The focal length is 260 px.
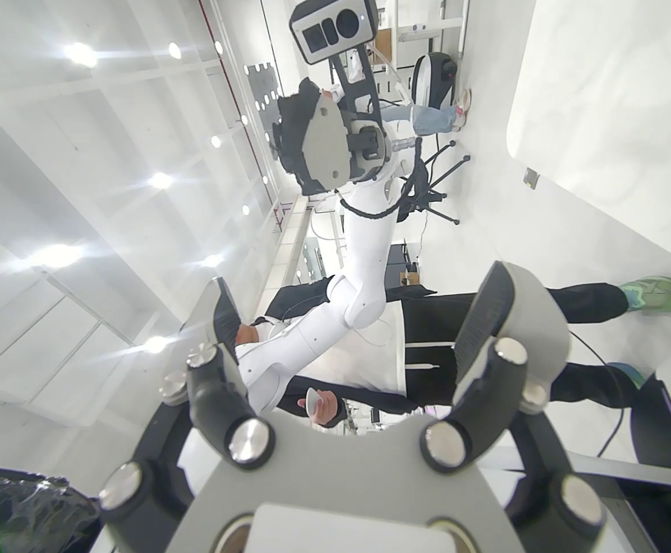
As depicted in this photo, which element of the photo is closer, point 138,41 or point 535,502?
point 535,502

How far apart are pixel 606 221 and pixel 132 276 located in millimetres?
4972

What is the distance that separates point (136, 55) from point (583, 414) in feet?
20.838

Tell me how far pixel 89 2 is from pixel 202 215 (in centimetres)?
302.5

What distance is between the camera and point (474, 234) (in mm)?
2209

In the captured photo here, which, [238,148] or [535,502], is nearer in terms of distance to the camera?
[535,502]

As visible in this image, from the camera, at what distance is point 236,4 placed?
16.724 ft

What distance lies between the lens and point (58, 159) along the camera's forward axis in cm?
317.9

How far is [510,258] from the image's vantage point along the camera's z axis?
1691 millimetres

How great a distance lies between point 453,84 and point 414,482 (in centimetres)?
323.6

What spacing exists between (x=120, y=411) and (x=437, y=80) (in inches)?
217.56

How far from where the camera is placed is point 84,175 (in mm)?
3395

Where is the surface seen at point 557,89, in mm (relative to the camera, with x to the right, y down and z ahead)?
(296, -250, 308)

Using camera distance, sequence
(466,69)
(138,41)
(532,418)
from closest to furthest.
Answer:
(532,418), (466,69), (138,41)

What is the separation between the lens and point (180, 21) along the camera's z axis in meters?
4.435

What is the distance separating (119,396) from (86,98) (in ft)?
12.989

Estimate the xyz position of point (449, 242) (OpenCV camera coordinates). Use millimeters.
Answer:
(1342, -408, 2881)

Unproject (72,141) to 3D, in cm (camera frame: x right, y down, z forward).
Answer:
(-325.3, -169.2, 328.0)

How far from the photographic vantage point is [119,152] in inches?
145.85

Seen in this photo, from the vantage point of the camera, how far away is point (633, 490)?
439mm

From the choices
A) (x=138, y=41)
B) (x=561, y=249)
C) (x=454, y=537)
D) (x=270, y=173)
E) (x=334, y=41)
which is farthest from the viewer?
(x=270, y=173)

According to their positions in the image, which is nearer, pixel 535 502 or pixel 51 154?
pixel 535 502

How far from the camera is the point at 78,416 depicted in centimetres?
338.3
